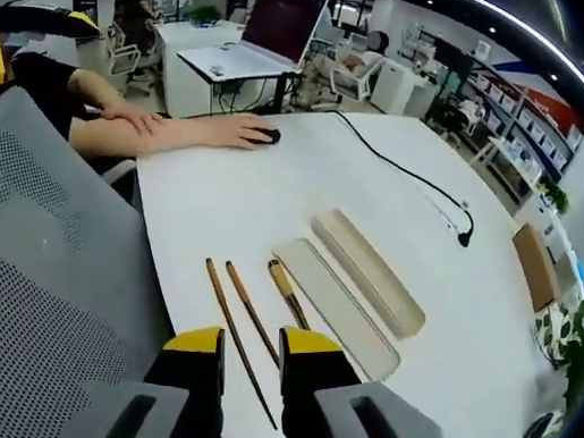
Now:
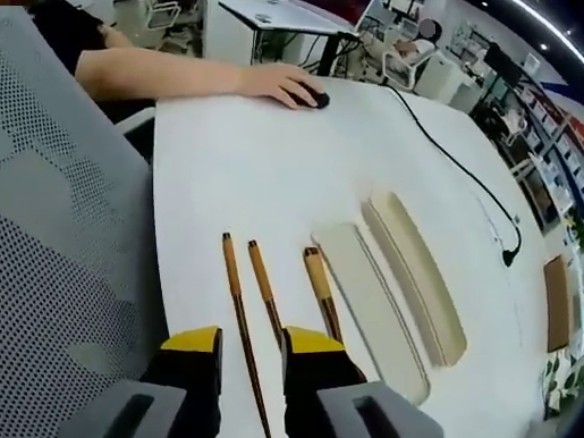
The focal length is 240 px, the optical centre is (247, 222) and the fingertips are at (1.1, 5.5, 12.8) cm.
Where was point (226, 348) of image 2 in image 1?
[226, 347]
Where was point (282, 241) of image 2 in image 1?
[250, 258]
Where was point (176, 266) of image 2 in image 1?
[173, 286]
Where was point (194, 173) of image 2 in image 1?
[177, 215]
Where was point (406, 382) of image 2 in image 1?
[375, 358]
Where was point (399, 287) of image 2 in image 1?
[351, 279]
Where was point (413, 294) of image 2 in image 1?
[364, 283]
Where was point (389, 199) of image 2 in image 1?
[334, 214]
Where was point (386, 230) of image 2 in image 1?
[332, 239]
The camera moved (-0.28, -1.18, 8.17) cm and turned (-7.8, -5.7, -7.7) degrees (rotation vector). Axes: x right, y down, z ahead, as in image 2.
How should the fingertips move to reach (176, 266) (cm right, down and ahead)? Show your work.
In image 1: (173, 286)
Lens distortion: too large to triangulate
Depth: about 21.9 cm
Right of the camera: about -6.7 cm
Down from the camera: about 4.2 cm
Offset = (right, down, depth) - fingertips = (-6.7, 4.2, 21.9) - (1.1, 5.5, 12.8) = (-7.8, -1.3, 9.1) cm
Between the fingers? no
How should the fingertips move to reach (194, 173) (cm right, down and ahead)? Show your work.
In image 1: (177, 215)
Lens distortion: too large to triangulate
Depth: about 27.8 cm
Right of the camera: about -6.3 cm
Down from the camera: about -5.9 cm
Offset = (right, down, depth) - fingertips = (-6.3, -5.9, 27.8) - (1.1, 5.5, 12.8) = (-7.4, -11.4, 15.0) cm
Between the fingers? no
